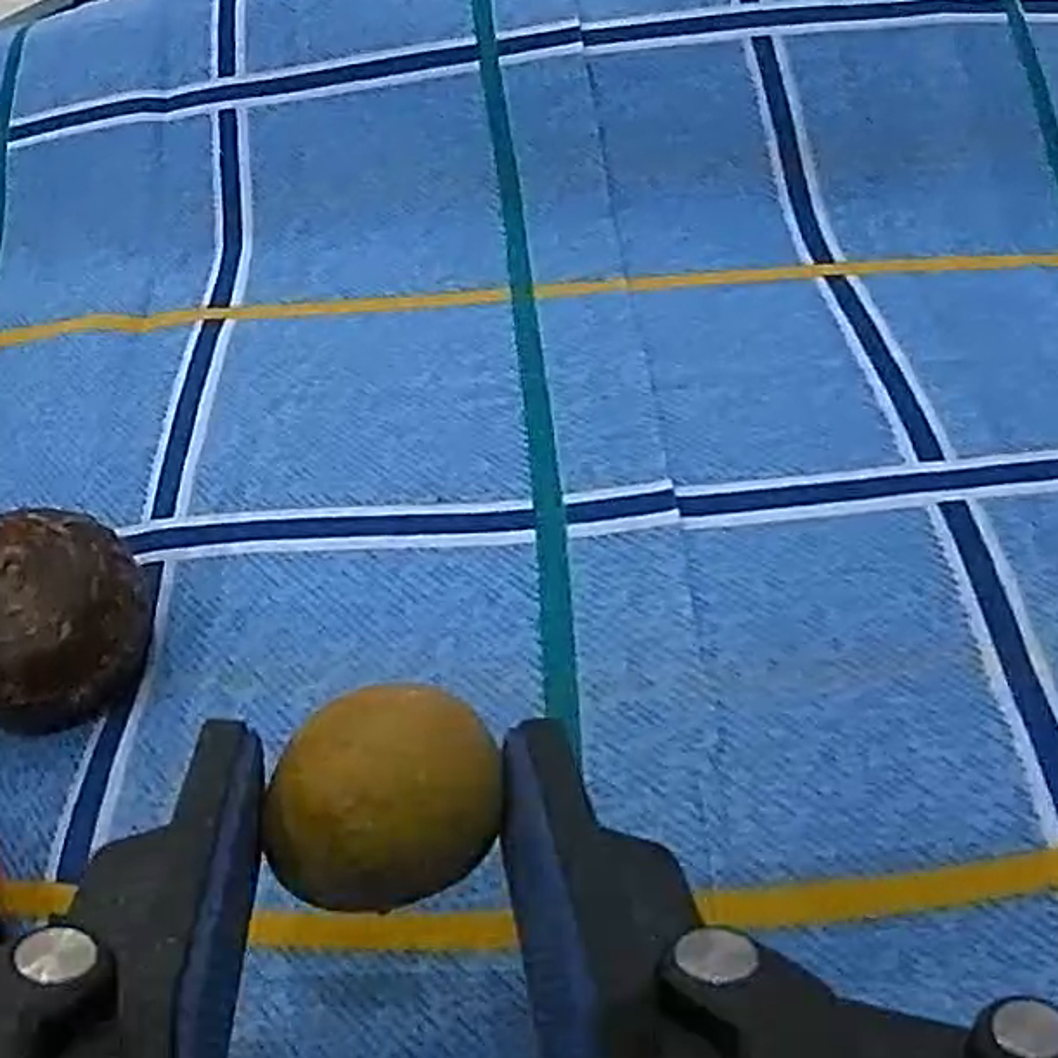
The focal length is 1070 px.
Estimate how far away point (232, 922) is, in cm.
9.3
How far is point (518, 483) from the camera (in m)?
0.20
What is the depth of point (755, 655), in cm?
16.1
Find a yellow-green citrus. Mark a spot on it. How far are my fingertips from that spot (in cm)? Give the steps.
Where the fingertips would meet: at (380, 773), depth ≈ 12.9 cm
Yellow-green citrus: at (383, 799), depth ≈ 10.7 cm
Ahead = object depth − fingertip depth = 10.7 − 12.9 = -2.2 cm
Right of the fingertips ≈ 0.0 cm
Down from the fingertips ≈ -0.3 cm
Straight-line distance = √(ahead² + right² + down²) = √((-2.2)² + 0.0² + (-0.3)²) = 2.2 cm
